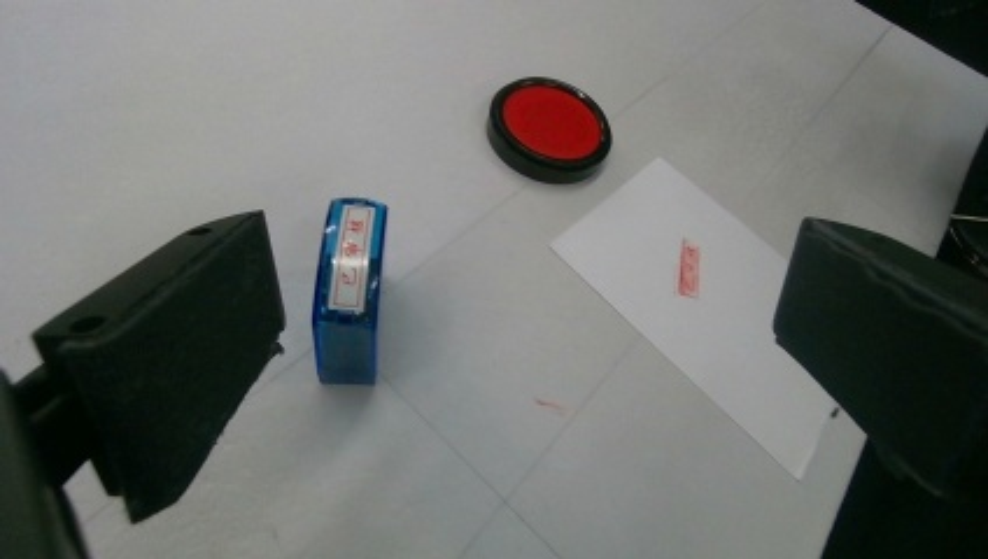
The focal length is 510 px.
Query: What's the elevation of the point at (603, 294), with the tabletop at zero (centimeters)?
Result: Its height is 0 centimetres.
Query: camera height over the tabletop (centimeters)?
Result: The camera is at 19 centimetres.
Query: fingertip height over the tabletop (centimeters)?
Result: The tips are 11 centimetres up.
